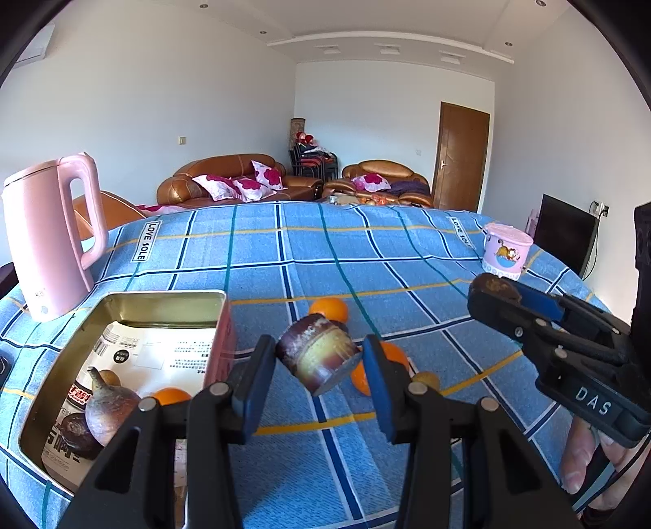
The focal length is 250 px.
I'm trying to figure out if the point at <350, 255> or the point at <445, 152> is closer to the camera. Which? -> The point at <350, 255>
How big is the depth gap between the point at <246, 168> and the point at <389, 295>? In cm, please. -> 248.5 centimetres
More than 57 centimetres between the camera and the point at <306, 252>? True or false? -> False
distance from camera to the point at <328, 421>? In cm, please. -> 15.6 centimetres
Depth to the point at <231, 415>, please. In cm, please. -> 6.8 centimetres
